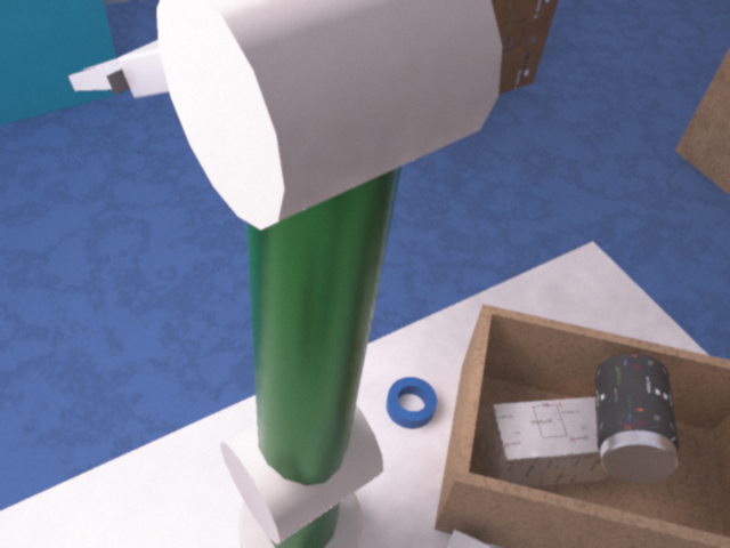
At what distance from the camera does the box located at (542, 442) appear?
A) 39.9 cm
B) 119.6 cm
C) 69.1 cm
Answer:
C
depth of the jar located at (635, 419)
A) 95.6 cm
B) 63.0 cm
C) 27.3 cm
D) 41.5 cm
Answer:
B
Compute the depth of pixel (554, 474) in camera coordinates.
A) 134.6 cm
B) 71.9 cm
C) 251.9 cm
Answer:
B
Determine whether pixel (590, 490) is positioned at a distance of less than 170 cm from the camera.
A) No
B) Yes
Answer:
B
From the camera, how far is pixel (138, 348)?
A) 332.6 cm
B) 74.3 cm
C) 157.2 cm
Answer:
C
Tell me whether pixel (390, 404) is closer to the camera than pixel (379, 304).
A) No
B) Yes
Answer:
B
